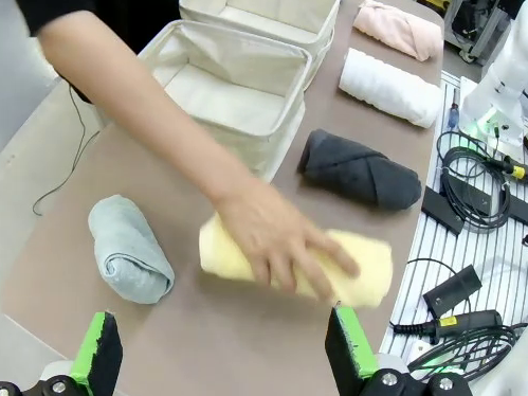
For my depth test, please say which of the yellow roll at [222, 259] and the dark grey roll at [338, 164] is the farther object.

The dark grey roll

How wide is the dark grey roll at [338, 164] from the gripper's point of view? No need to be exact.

About 86 mm

